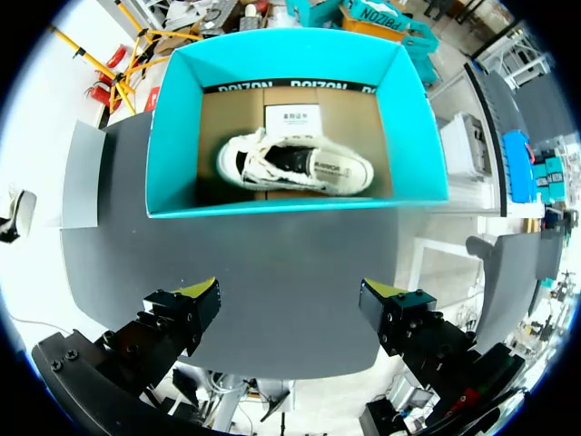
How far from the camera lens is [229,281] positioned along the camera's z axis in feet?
1.15

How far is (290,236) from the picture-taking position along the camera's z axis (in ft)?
1.15

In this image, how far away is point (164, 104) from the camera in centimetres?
20.5

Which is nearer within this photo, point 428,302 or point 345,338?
point 428,302

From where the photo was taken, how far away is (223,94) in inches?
13.25

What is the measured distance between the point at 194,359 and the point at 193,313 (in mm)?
478

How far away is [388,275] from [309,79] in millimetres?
436

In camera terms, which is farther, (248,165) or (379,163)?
(379,163)

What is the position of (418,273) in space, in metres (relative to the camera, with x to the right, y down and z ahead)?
(0.406, 0.185, 0.499)

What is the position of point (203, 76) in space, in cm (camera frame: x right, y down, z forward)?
(-17.4, -27.6, 27.6)

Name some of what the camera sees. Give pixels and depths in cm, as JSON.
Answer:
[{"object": "teal shoebox", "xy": [173, 136], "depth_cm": 24.5}, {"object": "table", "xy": [273, 255], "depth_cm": 35.0}]

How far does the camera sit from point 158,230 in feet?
1.14

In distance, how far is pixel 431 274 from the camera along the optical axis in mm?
516

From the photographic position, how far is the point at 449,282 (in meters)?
0.53

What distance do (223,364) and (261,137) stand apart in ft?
1.68

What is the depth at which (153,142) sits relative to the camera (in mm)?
196

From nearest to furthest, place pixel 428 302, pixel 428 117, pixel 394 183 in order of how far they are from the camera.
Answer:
pixel 428 302 → pixel 428 117 → pixel 394 183

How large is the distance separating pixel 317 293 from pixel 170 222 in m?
0.34
